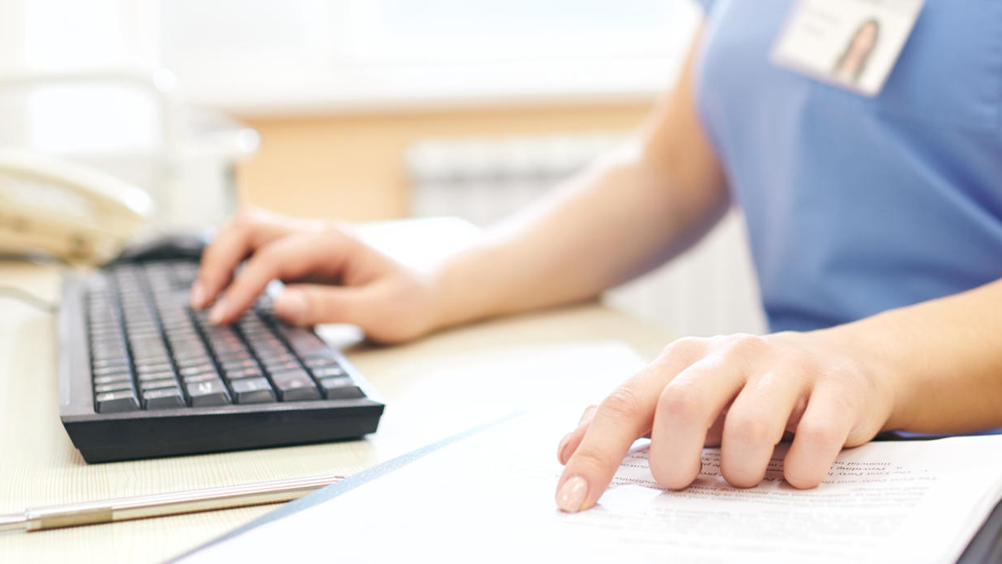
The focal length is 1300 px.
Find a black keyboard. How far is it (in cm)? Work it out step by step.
Pixel: (194, 371)
Endpoints: (60, 346), (380, 409)
Size in pixels = √((380 − 60)² + (409 − 346)²) = 326 px
True size ≈ 14.6 cm
Depth = focal length × true size / size in pixels = 1300 × 14.6 / 326 = 58.2 cm
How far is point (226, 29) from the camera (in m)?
1.987
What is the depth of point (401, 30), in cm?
210.9
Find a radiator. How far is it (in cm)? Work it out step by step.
Pixel: (557, 158)
Endpoints: (416, 141), (761, 311)
Size in pixels = √((761 − 416)² + (311 − 141)²) = 385 px
True size ≈ 60.1 cm
Depth = focal length × true size / size in pixels = 1300 × 60.1 / 385 = 202.9 cm
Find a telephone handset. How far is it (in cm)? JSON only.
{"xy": [22, 208], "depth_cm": 103.2}
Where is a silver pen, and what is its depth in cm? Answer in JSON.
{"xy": [158, 503], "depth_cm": 48.3}
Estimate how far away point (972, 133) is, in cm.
71.4
